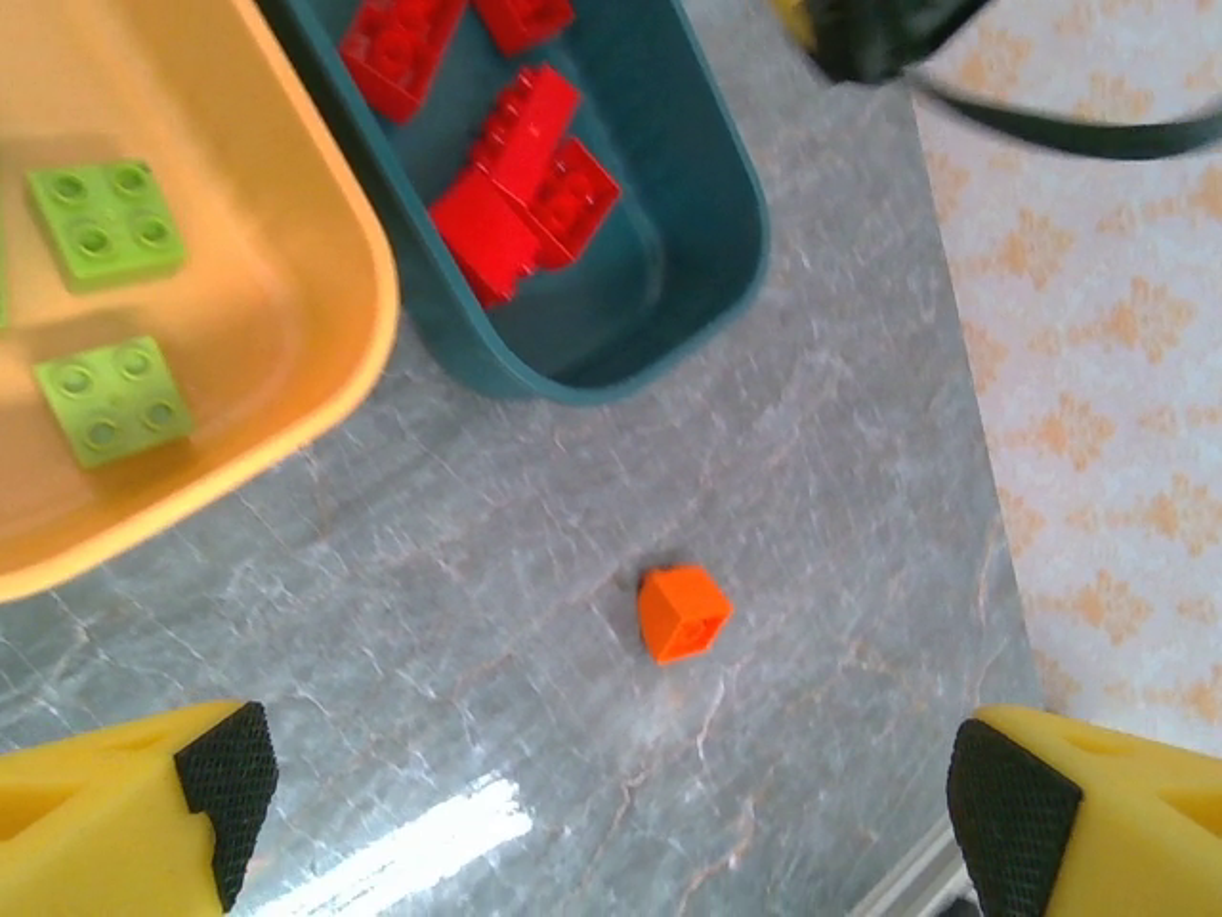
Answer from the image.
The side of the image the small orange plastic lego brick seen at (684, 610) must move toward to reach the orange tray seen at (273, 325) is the left.
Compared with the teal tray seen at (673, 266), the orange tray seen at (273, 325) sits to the left in the photo.
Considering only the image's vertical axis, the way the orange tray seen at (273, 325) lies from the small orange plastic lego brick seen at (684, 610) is up.
